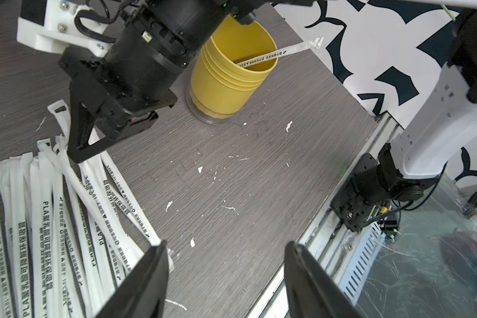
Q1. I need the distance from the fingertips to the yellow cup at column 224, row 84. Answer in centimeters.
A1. approx 28.4 cm

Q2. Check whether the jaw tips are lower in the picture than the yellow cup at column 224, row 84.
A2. yes

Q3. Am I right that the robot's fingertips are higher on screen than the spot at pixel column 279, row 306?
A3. yes

